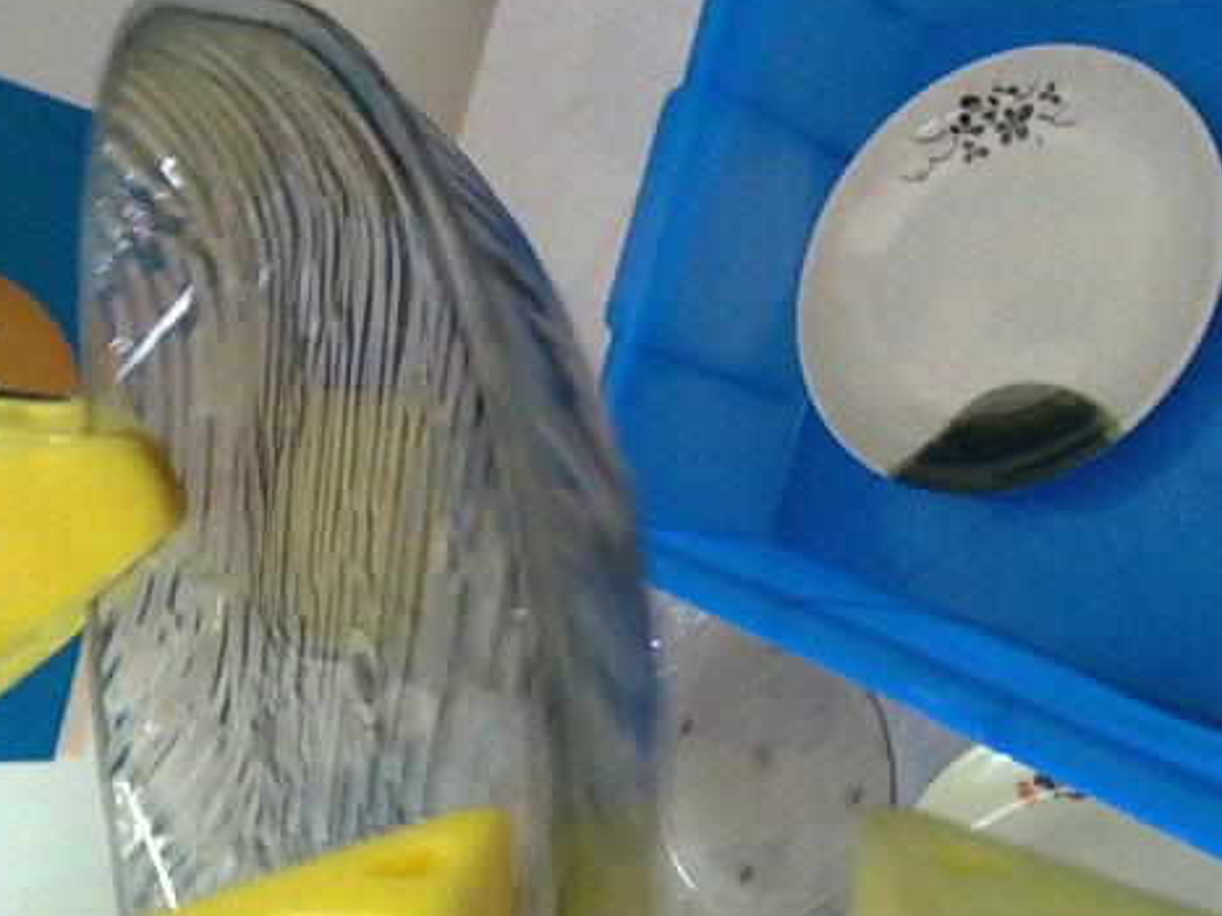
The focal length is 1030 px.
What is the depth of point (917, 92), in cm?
39.4
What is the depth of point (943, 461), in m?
0.343
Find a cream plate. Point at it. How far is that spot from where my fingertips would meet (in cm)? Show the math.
Where the fingertips would meet: pixel (687, 857), depth ~ 9.4 cm
Cream plate: pixel (1011, 281), depth ~ 34.7 cm
Ahead = object depth - fingertip depth = 34.7 - 9.4 = 25.3 cm
Right of the fingertips ~ 11.3 cm
Down from the fingertips ~ -10.4 cm
Straight-line distance = sqrt(ahead**2 + right**2 + down**2) = sqrt(25.3**2 + 11.3**2 + (-10.4)**2) = 29.6 cm
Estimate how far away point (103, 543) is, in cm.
15.7
